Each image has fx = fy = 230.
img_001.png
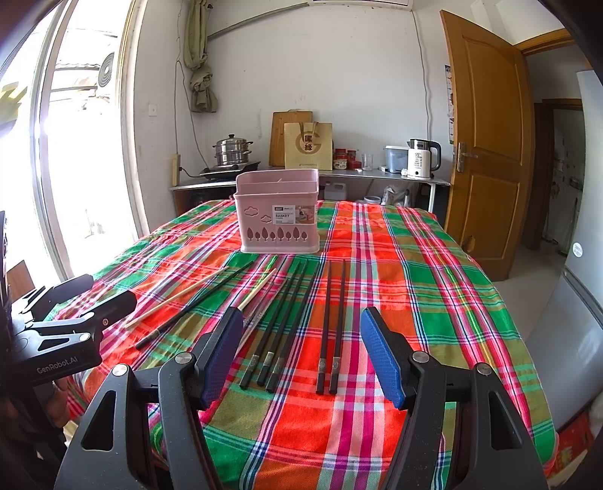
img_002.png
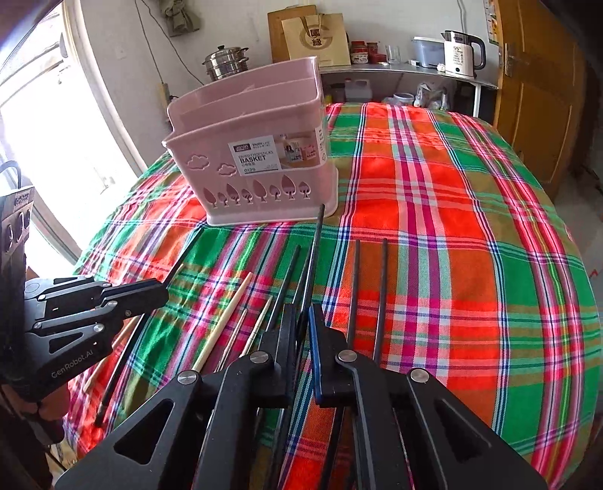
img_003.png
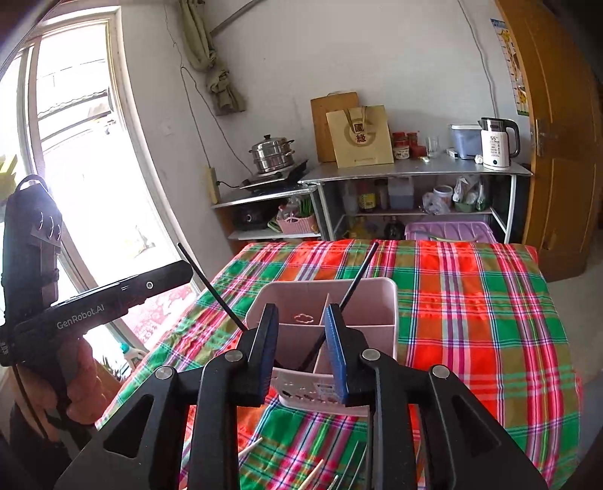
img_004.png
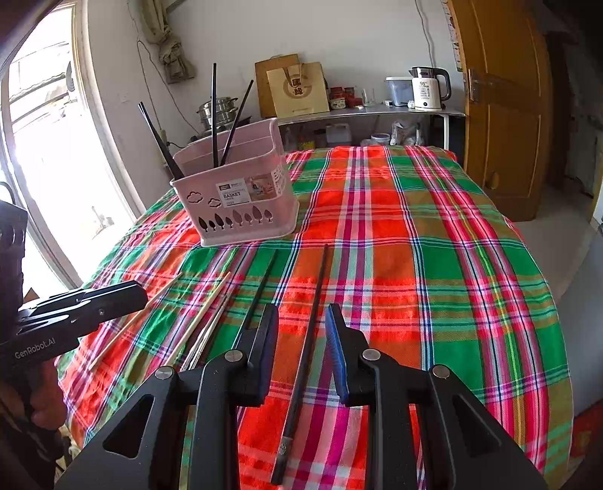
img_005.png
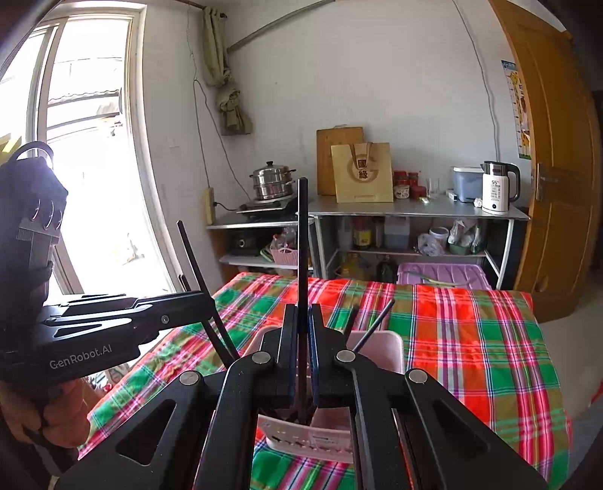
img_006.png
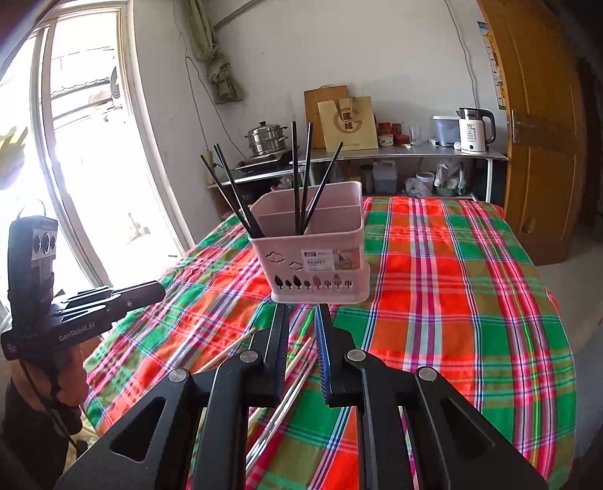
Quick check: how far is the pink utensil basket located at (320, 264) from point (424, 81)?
152.1 cm
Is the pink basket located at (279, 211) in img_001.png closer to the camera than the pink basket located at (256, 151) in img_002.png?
no
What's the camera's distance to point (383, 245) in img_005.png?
138.7 cm
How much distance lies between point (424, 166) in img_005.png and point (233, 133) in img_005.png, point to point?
132.8 cm
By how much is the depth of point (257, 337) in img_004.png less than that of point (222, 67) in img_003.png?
112.6 cm
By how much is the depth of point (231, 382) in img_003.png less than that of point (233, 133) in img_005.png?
142.8 cm
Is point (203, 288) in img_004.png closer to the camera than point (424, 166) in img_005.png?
yes
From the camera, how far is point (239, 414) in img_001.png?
15.2 cm
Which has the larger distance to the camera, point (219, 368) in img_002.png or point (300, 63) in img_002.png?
point (300, 63) in img_002.png
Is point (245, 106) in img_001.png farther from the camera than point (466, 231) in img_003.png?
yes
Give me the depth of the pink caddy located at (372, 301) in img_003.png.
23.5 cm
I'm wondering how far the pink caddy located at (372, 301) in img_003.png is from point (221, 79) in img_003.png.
172.1 cm
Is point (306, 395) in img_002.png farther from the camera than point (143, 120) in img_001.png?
no
